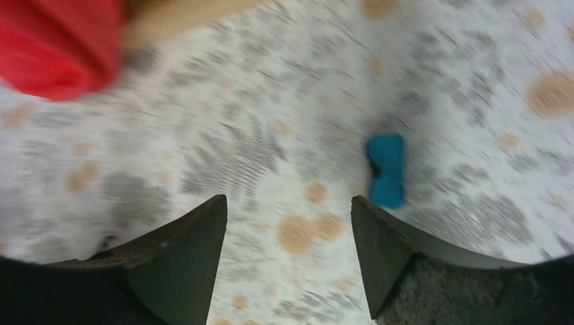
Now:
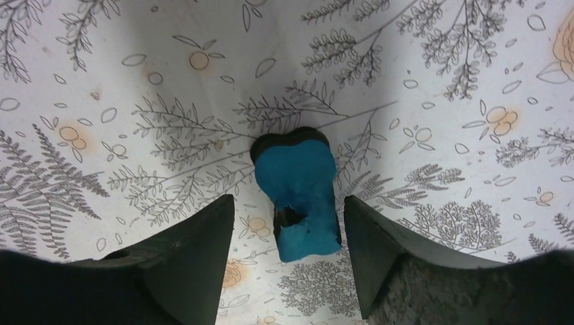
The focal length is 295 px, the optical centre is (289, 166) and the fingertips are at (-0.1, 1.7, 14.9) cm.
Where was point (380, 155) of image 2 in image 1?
[431, 154]
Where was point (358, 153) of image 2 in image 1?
[419, 151]
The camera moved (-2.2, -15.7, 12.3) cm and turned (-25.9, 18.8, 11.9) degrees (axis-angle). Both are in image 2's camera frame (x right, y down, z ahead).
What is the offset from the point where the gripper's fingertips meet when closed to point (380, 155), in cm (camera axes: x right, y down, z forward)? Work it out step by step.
In image 1: (431, 154)
Lens distortion: small
Without the rotation = (431, 154) rotated by (25.9, -18.8, -11.9) degrees = (316, -6)
Shift in y = -6 - 155 = -161 px
Pixels from centre = -6 - 166 = -172 px
Depth = (focal length × move down - pixels from centre × move ahead) / shift = (295 × (-15.7) - (-172) × 12.3) / (-161) = (-4631.5 - (-2115.6)) / (-161) = -2515.9 / (-161) = 15.6 cm
Right of the camera = (x - centre x) × depth / focal length = (380 - 289) × 15.6 / 295 = 4.8 cm
Down from the camera = (y - centre y) × depth / focal length = (155 - 166) × 15.6 / 295 = -0.6 cm
Offset = (right, down, depth) - fingertips = (4.8, -0.6, 15.6) - (-0.1, 1.7, 14.9) = (4.9, -2.3, 0.7) cm
Between the fingers? no
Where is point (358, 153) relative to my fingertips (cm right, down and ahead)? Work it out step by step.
In image 1: (419, 151)
Lens distortion: small
Without the rotation = (419, 151) rotated by (25.9, -18.8, -11.9) degrees = (304, -8)
Shift in y = -8 - 153 = -161 px
Pixels from centre = -8 - 166 = -174 px
Depth = (focal length × move down - pixels from centre × move ahead) / shift = (295 × (-15.7) - (-174) × 12.3) / (-161) = (-4631.5 - (-2140.2)) / (-161) = -2491.3 / (-161) = 15.5 cm
Right of the camera = (x - centre x) × depth / focal length = (358 - 289) × 15.5 / 295 = 3.6 cm
Down from the camera = (y - centre y) × depth / focal length = (153 - 166) × 15.5 / 295 = -0.7 cm
Offset = (right, down, depth) - fingertips = (3.6, -0.7, 15.5) - (-0.1, 1.7, 14.9) = (3.7, -2.4, 0.6) cm
Between the fingers? no
